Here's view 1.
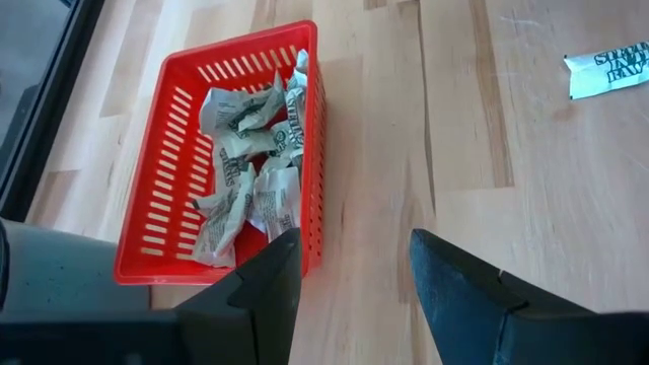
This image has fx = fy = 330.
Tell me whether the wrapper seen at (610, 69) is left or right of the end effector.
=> right
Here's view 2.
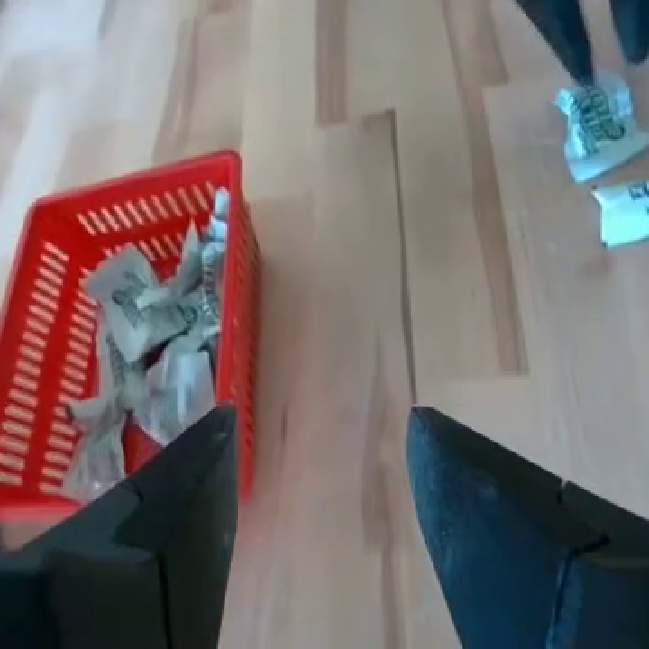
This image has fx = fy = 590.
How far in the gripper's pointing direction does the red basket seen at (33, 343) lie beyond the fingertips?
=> about 15.2 cm
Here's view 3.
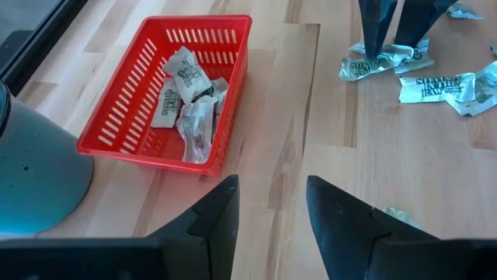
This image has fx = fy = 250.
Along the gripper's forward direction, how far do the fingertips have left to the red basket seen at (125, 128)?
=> about 12.3 cm
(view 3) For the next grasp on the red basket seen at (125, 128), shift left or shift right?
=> left
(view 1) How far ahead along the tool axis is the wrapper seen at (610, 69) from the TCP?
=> about 9.3 cm
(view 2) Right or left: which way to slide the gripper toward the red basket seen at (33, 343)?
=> left
